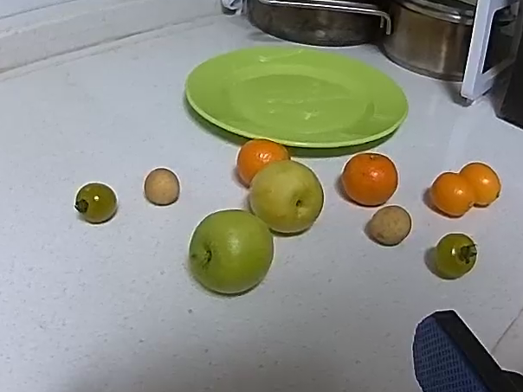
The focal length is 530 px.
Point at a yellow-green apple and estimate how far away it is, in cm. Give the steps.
Location: (285, 196)
Edge pixels: (259, 170), (314, 222)
Span in the image = √((314 − 259)² + (222 − 170)²) = 76 px
True span ≈ 5.0 cm
Distance from the camera = focal length × true span ÷ span in the image = 530 × 5.0 ÷ 76 = 34.9 cm
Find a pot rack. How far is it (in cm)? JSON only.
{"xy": [494, 25], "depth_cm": 50.9}
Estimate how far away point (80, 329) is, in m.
0.292
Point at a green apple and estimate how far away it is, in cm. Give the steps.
Location: (229, 251)
Edge pixels: (230, 209), (230, 296)
Span in the image = 296 − 209 = 87 px
True span ≈ 5.0 cm
Distance from the camera = focal length × true span ÷ span in the image = 530 × 5.0 ÷ 87 = 30.5 cm
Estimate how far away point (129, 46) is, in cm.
67.1
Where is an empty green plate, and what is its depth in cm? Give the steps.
Location: (296, 99)
Edge pixels: (188, 75), (405, 118)
Span in the image = √((405 − 188)² + (118 − 75)²) = 221 px
True span ≈ 22.0 cm
Distance from the camera = focal length × true span ÷ span in the image = 530 × 22.0 ÷ 221 = 52.8 cm
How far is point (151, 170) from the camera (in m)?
0.431
